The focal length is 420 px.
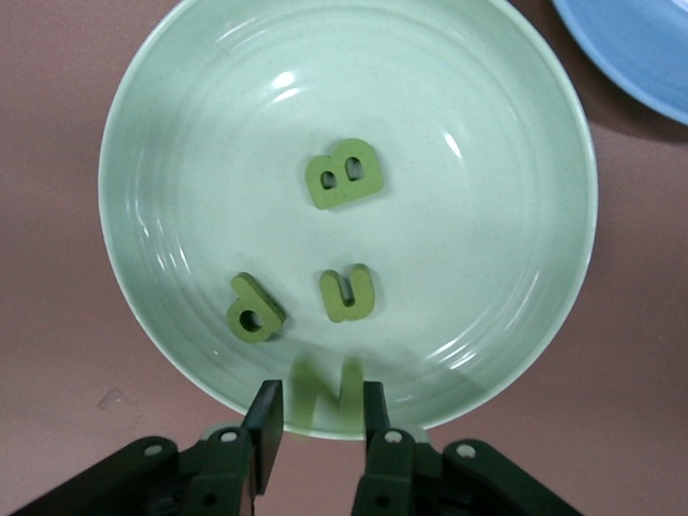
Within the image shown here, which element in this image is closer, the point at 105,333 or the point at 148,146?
the point at 148,146

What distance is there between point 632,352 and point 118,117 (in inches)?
9.69

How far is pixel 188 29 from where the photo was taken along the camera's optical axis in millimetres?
152

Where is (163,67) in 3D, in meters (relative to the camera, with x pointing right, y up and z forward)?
(-0.071, 0.075, 0.159)

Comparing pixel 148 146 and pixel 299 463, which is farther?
pixel 299 463

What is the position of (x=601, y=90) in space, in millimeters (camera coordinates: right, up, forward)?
(101, 68, 164)

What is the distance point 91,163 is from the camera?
7.76 inches

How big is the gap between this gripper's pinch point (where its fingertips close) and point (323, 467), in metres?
0.088

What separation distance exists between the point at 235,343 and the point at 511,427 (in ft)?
0.481

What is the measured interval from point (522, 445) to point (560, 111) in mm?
165

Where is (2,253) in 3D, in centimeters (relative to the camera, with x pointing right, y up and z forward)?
(-18.1, 0.5, 21.7)

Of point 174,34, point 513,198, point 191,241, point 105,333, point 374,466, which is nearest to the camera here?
point 374,466

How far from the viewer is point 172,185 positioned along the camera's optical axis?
18.6 cm

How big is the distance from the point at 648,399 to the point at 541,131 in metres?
0.144

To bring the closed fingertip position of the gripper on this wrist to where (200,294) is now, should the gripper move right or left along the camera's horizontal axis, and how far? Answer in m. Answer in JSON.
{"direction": "left", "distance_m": 0.061}

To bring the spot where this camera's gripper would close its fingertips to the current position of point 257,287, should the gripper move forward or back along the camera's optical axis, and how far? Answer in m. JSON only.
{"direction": "forward", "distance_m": 0.035}

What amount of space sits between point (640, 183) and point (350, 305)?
133 millimetres

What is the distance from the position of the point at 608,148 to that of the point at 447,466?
143 mm

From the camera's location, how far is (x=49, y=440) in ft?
0.823

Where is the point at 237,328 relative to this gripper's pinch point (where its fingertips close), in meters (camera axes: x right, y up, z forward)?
(-0.042, 0.031, 0.035)

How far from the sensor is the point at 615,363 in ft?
0.645

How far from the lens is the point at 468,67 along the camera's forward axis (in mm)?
159

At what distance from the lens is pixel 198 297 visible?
0.659 ft

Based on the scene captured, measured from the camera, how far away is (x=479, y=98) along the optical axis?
163mm

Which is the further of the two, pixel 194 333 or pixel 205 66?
pixel 194 333

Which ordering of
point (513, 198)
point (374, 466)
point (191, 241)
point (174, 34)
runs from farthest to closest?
point (191, 241) → point (513, 198) → point (174, 34) → point (374, 466)

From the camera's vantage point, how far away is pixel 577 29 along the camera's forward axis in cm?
13.5
